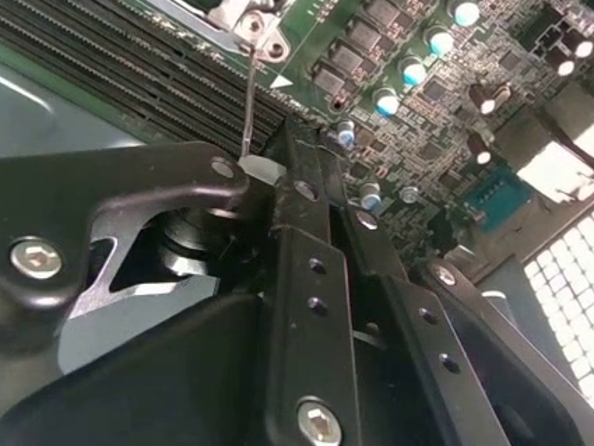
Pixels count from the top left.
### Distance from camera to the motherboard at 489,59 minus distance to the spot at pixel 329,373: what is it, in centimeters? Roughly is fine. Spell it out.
thirteen centimetres

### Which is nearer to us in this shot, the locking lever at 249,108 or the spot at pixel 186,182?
the spot at pixel 186,182

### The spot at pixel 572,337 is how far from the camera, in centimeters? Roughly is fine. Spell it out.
eighteen centimetres

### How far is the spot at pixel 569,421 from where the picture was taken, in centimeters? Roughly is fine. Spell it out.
nine centimetres

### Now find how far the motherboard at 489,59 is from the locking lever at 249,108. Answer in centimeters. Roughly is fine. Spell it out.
nine centimetres

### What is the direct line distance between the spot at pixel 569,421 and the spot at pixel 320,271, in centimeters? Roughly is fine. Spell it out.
four centimetres

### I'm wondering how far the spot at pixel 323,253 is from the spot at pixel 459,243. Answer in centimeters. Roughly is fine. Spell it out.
fourteen centimetres

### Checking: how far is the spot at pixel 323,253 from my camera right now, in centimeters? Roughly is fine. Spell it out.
ten centimetres

